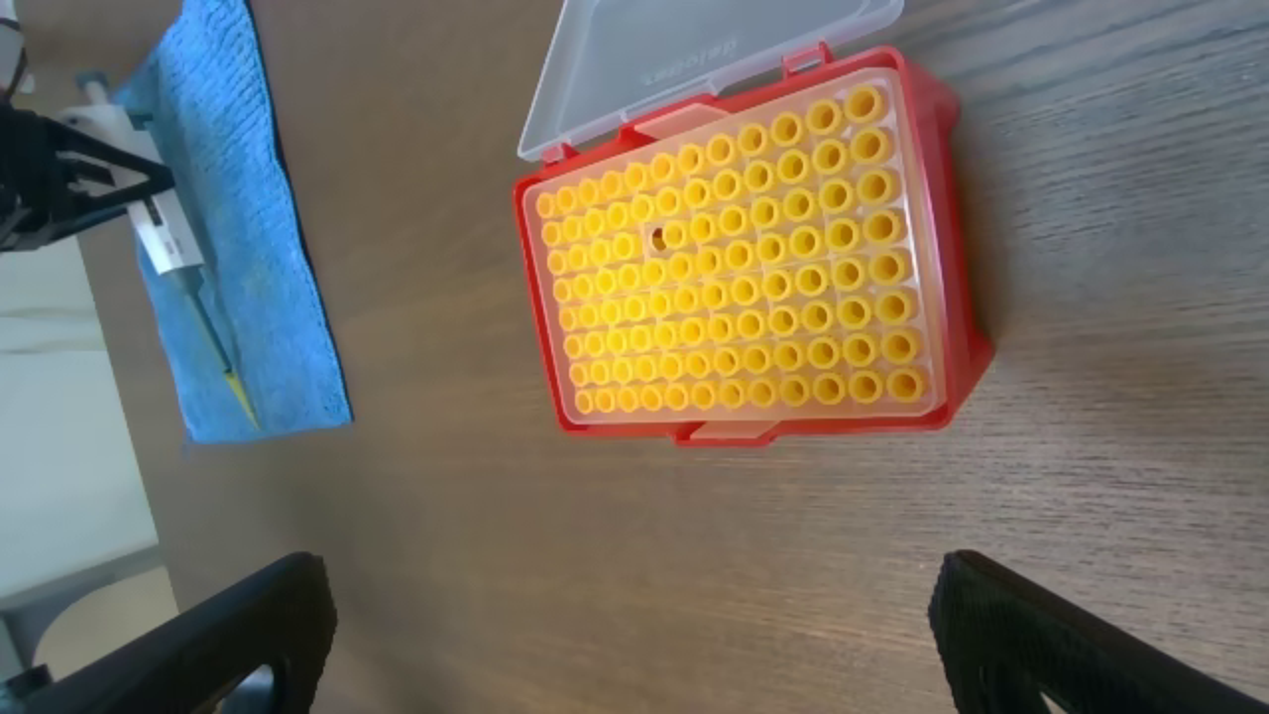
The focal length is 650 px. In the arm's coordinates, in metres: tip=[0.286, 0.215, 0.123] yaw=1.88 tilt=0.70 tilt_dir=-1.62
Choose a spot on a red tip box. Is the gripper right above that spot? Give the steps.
Red tip box: pixel (744, 246)
Where the gripper would land: (835, 425)
Gap right in the picture ≈ -0.028 m
Gap up in the picture ≈ 0.041 m
Picture right, in the arm's axes = (cos(yaw), sin(yaw)) = (cos(1.88), sin(1.88)) = (-0.304, 0.953)
Picture up, in the arm's axes = (-sin(yaw), cos(yaw)) = (-0.953, -0.304)
Move = gap right * picture right + gap up * picture up = -0.028 * (-0.304, 0.953) + 0.041 * (-0.953, -0.304) = (-0.031, -0.039) m
New position = tip + move = (0.286, 0.215) + (-0.031, -0.039) = (0.255, 0.176) m
Length of the move = sqrt((-0.031)^2 + (-0.039)^2) = 0.050 m
Lined up (within 0.02 m)? 0.050 >= 0.02, so no
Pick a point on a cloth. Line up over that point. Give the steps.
Cloth: pixel (260, 260)
Where the gripper would land: (835, 425)
Gap right in the picture ≈ -0.426 m
Gap up in the picture ≈ 0.000 m
Picture right, in the arm's axes = (cos(yaw), sin(yaw)) = (cos(1.88), sin(1.88)) = (-0.304, 0.953)
Picture up, in the arm's axes = (-sin(yaw), cos(yaw)) = (-0.953, -0.304)
Move = gap right * picture right + gap up * picture up = -0.426 * (-0.304, 0.953) + 0.000 * (-0.953, -0.304) = (0.130, -0.406) m
New position = tip + move = (0.286, 0.215) + (0.130, -0.406) = (0.416, -0.191) m
Length of the move = sqrt(0.130^2 + (-0.406)^2) = 0.426 m
Lined up to begin with (within 0.02 m)? 0.426 >= 0.02, so no
